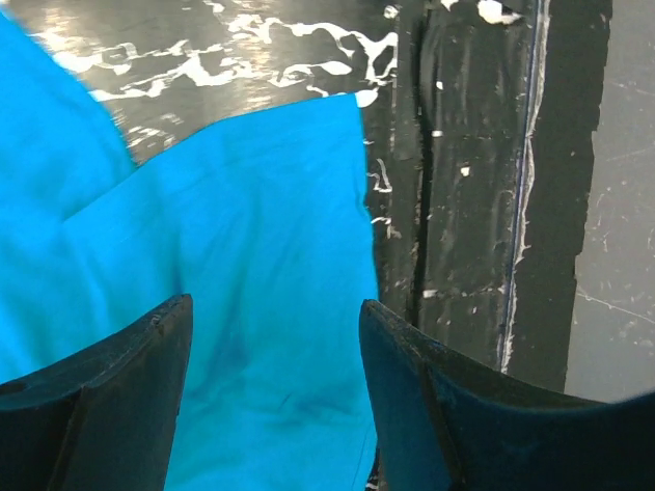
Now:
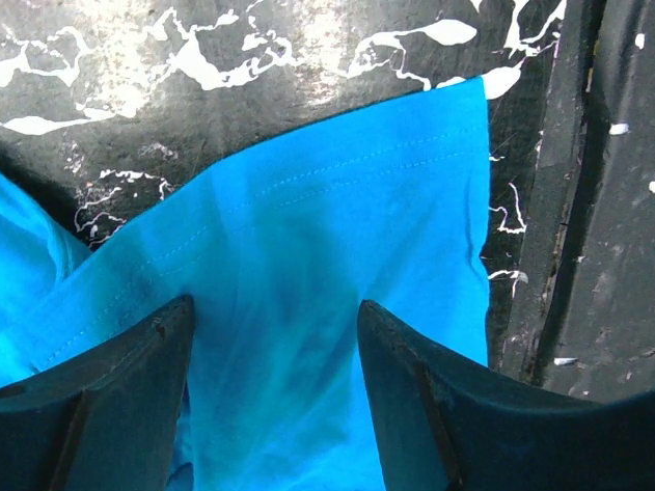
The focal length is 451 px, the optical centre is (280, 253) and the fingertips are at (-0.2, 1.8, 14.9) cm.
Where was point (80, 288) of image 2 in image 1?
[116, 196]
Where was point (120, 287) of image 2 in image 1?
[141, 200]
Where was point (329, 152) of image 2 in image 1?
[270, 129]
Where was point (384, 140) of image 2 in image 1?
[301, 124]
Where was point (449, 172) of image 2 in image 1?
[340, 148]
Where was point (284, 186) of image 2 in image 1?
[244, 147]
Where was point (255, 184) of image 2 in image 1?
[227, 144]
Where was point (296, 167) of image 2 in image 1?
[251, 136]
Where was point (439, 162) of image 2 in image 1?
[333, 141]
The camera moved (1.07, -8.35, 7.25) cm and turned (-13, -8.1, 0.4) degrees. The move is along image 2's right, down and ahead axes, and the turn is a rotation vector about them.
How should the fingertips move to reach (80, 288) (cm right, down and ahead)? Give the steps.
In image 1: (116, 196)
Lens distortion: small
Corrected for the turn = (116, 196) rotated by (13, 8.1, -0.4) degrees = (178, 93)
Parallax in y = 93 - 288 = -195 px
Pixels from centre = 93 - 253 = -160 px
Depth = (focal length × move down - pixels from centre × move ahead) / parallax = (451 × (-8.35) - (-160) × 7.25) / (-195) = (-3765.85 - (-1160)) / (-195) = -2605.85 / (-195) = 13.4 cm
Right of the camera = (x - centre x) × depth / focal length = (80 - 280) × 13.4 / 451 = -5.9 cm
Down from the camera = (y - centre y) × depth / focal length = (288 - 253) × 13.4 / 451 = 1.0 cm
From the fingertips = (right, down, depth) - fingertips = (-5.9, 1.0, 13.4) - (-0.2, 1.8, 14.9) = (-5.7, -0.8, -1.5) cm
Between the fingers? no
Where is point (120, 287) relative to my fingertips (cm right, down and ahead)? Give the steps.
In image 1: (141, 200)
Lens distortion: small
Corrected for the turn = (141, 200) rotated by (13, 8.1, -0.4) degrees = (202, 96)
Parallax in y = 96 - 287 = -191 px
Pixels from centre = 96 - 253 = -157 px
Depth = (focal length × move down - pixels from centre × move ahead) / parallax = (451 × (-8.35) - (-157) × 7.25) / (-191) = (-3765.85 - (-1138.25)) / (-191) = -2627.6 / (-191) = 13.8 cm
Right of the camera = (x - centre x) × depth / focal length = (120 - 280) × 13.8 / 451 = -4.9 cm
Down from the camera = (y - centre y) × depth / focal length = (287 - 253) × 13.8 / 451 = 1.0 cm
From the fingertips = (right, down, depth) - fingertips = (-4.9, 1.0, 13.8) - (-0.2, 1.8, 14.9) = (-4.7, -0.8, -1.1) cm
Between the fingers? maybe
